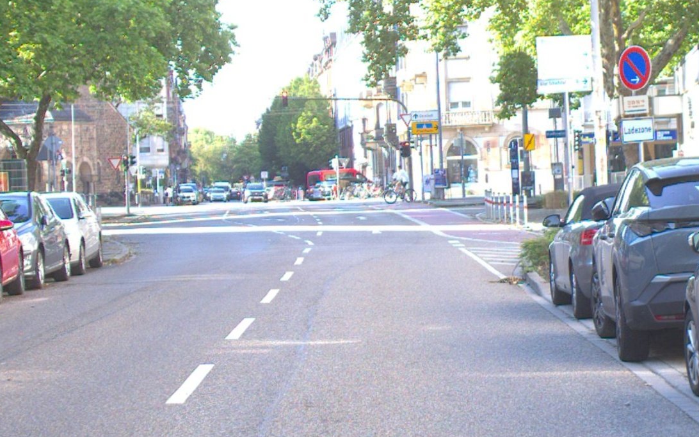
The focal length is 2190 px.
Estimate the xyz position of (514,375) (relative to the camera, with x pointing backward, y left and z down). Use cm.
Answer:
(-1684, -127, 120)

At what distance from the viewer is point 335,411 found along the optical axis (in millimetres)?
14324

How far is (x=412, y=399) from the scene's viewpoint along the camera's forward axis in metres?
15.1

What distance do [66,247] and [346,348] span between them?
14.9m

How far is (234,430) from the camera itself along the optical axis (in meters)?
13.1

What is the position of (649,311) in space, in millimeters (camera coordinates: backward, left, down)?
(-17248, -2367, 729)

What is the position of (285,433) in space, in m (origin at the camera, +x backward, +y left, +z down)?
(-13.09, 0.38, 1.27)

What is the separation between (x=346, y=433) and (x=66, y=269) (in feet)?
68.9

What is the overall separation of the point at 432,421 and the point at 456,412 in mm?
632

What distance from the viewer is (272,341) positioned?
20.2 metres

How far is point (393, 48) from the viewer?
76.2 meters

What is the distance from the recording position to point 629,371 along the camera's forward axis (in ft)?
56.6

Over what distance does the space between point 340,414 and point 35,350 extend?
235 inches

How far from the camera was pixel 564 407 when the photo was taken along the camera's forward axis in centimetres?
1462

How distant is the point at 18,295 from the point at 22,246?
84 centimetres

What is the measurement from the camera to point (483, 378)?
1670 cm

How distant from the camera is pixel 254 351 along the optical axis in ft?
62.9
